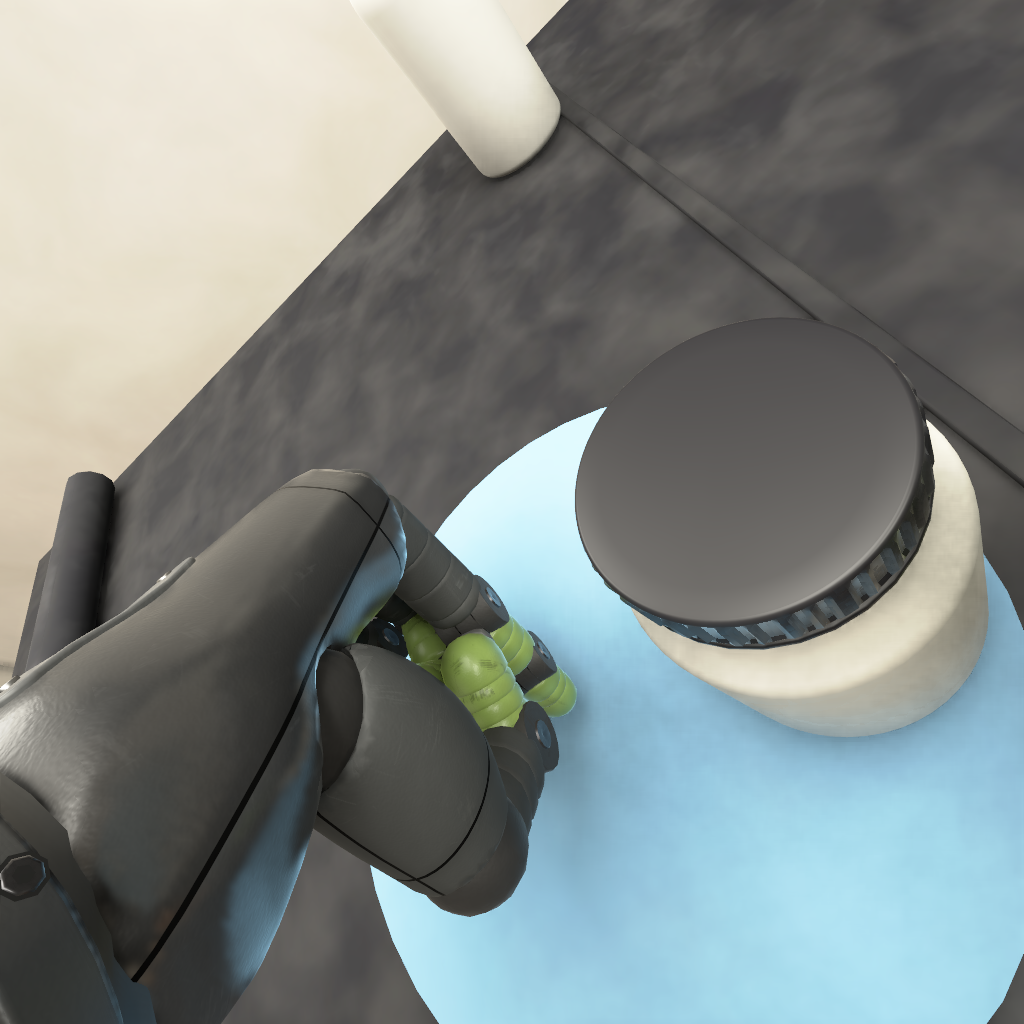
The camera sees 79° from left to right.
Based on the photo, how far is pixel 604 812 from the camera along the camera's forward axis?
0.183 meters

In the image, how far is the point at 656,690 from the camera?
18.8cm

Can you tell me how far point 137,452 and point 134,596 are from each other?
58.75 inches

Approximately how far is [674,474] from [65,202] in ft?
5.263

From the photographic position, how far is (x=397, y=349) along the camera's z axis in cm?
36.5

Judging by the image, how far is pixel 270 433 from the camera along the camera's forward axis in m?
0.419

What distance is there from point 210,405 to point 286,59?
107.9cm

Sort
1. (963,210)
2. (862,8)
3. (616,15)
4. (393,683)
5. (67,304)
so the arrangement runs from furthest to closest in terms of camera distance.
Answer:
(67,304)
(616,15)
(862,8)
(963,210)
(393,683)

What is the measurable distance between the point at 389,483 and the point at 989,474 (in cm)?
24.3

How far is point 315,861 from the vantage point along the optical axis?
0.244 m

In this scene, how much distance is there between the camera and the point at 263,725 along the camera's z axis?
7.8cm

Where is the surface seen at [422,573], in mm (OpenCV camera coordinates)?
(-21, 15, 149)

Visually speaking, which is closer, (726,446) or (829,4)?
(726,446)

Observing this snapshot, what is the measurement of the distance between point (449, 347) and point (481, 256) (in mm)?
61

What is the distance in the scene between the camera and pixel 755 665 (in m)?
0.113

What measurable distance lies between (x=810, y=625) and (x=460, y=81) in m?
0.336

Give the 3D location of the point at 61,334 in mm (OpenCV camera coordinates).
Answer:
(-1040, -410, 1432)

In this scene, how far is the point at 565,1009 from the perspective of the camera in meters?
0.168

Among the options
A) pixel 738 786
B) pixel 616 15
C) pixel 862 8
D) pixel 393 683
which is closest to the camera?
pixel 393 683

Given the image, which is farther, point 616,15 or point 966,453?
point 616,15

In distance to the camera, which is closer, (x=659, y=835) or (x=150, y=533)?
(x=659, y=835)

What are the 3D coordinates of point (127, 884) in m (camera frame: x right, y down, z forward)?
(-0.037, 0.036, 0.060)

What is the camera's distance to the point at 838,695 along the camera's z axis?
11.3 cm
